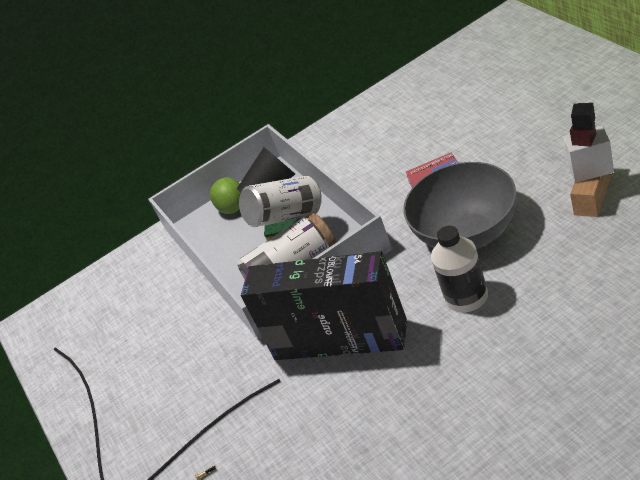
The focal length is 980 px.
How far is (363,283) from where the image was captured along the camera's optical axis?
1.322m

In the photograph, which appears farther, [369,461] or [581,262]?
[581,262]

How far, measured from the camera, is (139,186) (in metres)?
3.216

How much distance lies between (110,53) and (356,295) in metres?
2.894

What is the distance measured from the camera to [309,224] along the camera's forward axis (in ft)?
5.073

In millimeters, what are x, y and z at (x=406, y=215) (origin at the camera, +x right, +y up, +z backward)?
(135, 38, -1521)

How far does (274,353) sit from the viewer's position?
1.461 m

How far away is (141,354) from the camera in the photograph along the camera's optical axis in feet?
5.155

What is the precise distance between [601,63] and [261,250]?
28.21 inches

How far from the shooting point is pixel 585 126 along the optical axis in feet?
4.650

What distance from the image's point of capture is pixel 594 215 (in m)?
1.483

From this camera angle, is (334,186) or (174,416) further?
(334,186)

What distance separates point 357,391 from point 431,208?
352mm

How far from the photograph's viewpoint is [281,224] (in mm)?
1647

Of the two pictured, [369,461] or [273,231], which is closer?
[369,461]

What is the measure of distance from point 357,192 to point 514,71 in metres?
0.392

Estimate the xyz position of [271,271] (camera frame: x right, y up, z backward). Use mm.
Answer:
(-69, -45, -1393)
